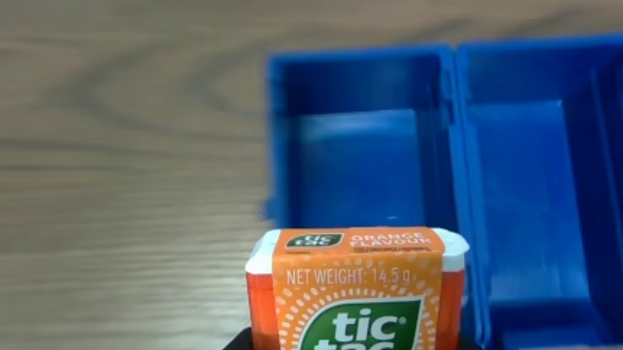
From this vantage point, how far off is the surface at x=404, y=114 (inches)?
13 inches
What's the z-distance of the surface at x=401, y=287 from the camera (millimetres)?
77 millimetres
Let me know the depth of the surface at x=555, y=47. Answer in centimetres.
24 centimetres
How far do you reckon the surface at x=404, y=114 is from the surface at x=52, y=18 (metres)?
0.27 metres
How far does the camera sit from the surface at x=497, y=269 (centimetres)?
29 centimetres
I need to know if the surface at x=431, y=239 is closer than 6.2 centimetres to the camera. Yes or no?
No
